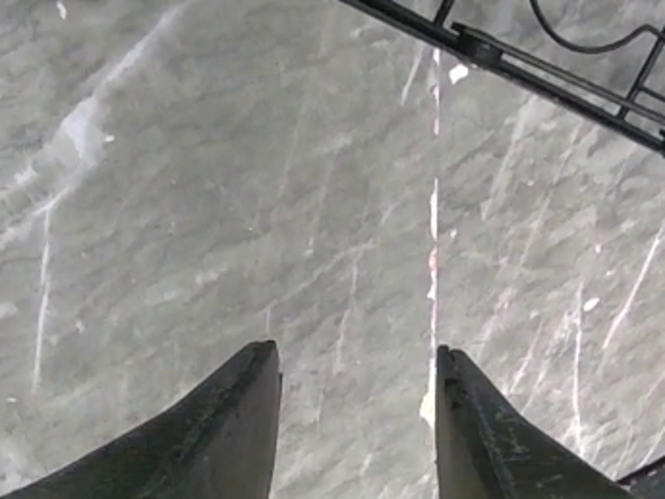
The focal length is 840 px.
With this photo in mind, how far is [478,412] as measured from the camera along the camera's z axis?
10.4 cm

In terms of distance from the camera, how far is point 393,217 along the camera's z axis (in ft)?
0.95

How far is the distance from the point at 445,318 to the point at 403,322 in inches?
0.80

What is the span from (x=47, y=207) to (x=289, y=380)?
0.11 meters

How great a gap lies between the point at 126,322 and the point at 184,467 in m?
0.17

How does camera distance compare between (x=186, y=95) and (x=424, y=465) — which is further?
(x=424, y=465)

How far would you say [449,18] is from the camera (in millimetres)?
263

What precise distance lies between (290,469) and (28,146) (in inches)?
6.37

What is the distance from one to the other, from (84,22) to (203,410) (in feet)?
0.45

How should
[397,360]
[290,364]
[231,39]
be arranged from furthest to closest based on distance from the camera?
[397,360]
[290,364]
[231,39]

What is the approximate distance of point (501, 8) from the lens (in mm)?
271

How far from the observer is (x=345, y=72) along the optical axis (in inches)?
9.99

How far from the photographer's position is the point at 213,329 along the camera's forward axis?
0.898 feet

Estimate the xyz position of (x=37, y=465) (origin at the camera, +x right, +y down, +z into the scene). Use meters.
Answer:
(-0.091, 0.067, 0.265)

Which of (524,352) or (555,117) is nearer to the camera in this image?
(555,117)

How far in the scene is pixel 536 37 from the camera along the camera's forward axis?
0.927 feet

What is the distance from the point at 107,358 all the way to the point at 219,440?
172 mm

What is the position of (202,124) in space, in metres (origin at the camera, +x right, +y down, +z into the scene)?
(-0.036, -0.035, 0.240)

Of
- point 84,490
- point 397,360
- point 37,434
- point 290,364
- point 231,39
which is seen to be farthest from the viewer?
point 397,360

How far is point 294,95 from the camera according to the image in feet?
0.82

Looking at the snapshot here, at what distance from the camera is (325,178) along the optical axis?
0.27 m

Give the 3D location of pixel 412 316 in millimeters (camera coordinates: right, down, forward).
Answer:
(31, 25, 314)

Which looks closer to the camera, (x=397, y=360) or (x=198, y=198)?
(x=198, y=198)
